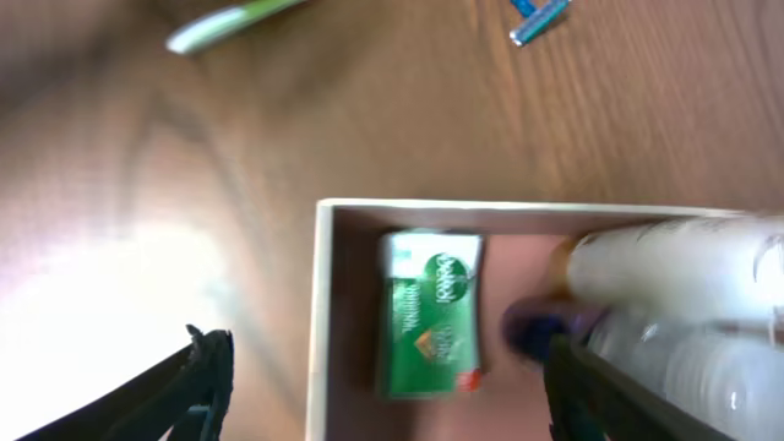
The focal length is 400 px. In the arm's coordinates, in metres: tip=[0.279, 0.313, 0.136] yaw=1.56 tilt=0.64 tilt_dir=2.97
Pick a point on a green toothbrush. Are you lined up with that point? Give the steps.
Green toothbrush: pixel (233, 18)
Spot straight below the gripper: (359, 327)
Error right in the image ~ -0.083 m
Error up in the image ~ 0.188 m
Image right, in the arm's axes = (cos(yaw), sin(yaw)) = (cos(1.56), sin(1.56)) = (0.011, 1.000)
Image up, in the arm's axes = (-sin(yaw), cos(yaw)) = (-1.000, 0.011)
Move = error right * image right + error up * image up = -0.083 * (0.011, 1.000) + 0.188 * (-1.000, 0.011) = (-0.189, -0.081) m
Target = tip + move = (0.279, 0.313) + (-0.189, -0.081) = (0.090, 0.232) m
Length of the move = sqrt((-0.189)**2 + (-0.081)**2) = 0.206 m
Lined up (within 0.02 m)? 0.206 >= 0.02, so no
